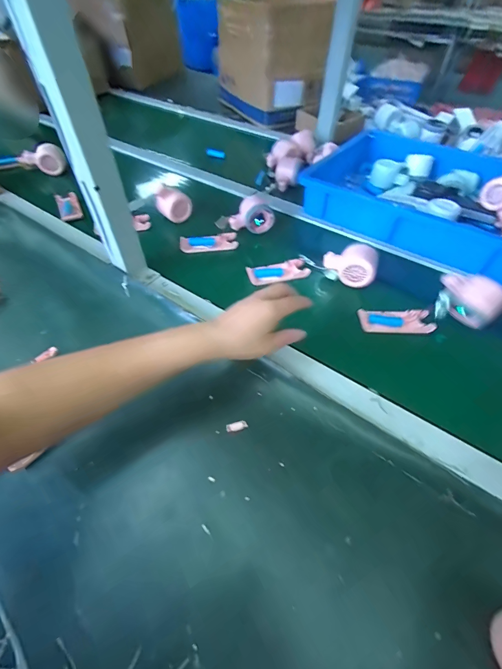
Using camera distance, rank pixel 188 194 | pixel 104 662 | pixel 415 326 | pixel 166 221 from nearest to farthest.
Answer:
1. pixel 104 662
2. pixel 415 326
3. pixel 166 221
4. pixel 188 194

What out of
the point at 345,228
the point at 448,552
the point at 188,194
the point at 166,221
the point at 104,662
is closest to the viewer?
the point at 104,662

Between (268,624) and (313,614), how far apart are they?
1.54 inches

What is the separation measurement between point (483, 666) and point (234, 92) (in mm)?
1315

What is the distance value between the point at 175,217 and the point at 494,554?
26.58 inches

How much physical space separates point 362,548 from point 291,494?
79 mm

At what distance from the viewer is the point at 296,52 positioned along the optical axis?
0.895 metres

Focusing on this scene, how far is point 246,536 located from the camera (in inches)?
11.87

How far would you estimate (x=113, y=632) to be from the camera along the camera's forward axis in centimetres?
25.5

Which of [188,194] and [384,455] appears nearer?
[384,455]

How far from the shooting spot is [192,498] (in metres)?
0.320

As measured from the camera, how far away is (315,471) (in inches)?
13.32

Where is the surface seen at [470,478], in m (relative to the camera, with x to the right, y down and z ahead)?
(0.239, 0.157, 0.335)

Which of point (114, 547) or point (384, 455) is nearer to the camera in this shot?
point (114, 547)

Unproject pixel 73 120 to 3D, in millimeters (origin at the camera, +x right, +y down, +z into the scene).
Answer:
(-268, -323, 464)

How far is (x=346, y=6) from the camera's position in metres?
0.657

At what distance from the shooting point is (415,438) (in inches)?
14.33

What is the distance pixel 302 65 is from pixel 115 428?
3.747ft

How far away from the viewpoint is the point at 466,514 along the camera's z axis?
1.019 feet

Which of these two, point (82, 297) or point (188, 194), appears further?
point (188, 194)

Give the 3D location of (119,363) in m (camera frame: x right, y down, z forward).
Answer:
(-0.127, 0.028, 0.296)

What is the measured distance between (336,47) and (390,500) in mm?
914

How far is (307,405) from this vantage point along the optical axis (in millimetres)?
384
